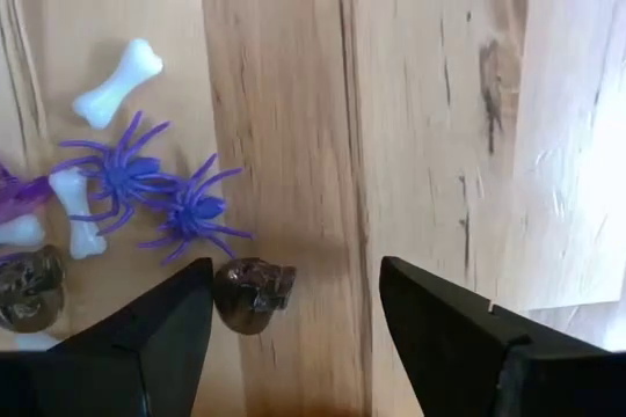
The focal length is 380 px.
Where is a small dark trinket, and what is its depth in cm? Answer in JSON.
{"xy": [253, 283], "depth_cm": 10.4}
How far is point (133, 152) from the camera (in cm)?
10.0
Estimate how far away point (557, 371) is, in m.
0.049
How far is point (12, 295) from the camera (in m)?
0.100
